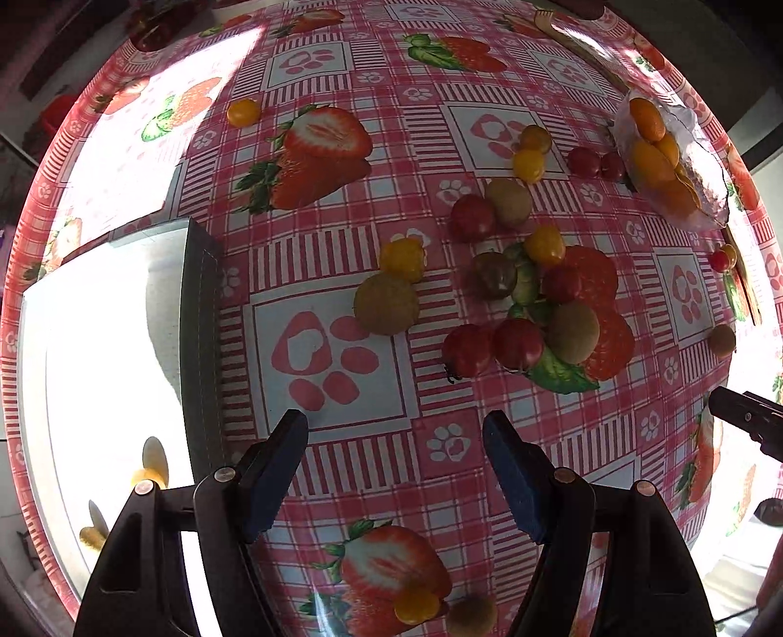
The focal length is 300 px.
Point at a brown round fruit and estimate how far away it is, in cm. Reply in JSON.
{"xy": [384, 302], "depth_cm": 11.8}
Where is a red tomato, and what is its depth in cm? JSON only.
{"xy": [466, 352], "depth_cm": 11.8}
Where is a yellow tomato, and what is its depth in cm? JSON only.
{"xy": [528, 162], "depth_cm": 13.6}
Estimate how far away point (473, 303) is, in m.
0.136
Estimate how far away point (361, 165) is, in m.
0.147
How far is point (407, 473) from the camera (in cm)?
12.4
